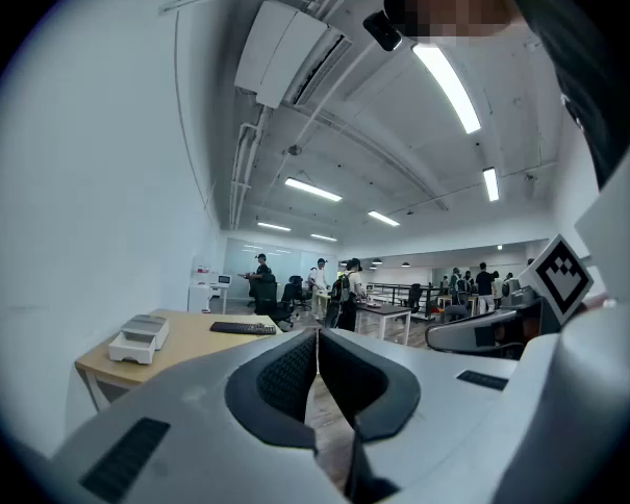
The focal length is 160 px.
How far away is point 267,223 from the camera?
516.2cm

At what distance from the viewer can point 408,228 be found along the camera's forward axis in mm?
4898

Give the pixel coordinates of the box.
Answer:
(140, 336)

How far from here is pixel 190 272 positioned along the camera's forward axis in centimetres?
190.6

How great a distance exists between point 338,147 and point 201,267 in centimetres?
310.5

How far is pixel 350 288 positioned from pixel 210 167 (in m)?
2.753

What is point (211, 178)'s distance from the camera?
2172 millimetres

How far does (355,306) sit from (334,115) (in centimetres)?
277.7

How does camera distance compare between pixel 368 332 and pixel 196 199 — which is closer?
pixel 196 199

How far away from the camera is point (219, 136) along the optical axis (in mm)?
1797

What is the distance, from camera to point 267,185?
414.3 centimetres

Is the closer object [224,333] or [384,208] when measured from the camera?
[224,333]

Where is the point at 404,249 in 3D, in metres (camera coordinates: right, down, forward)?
(3.011, -0.091, 4.889)

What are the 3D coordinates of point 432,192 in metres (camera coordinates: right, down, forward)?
(2.898, -1.481, 3.225)

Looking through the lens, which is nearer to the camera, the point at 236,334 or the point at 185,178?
the point at 236,334

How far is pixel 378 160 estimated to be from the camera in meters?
2.800

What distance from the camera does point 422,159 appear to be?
7.778 feet

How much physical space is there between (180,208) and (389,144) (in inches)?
121.39
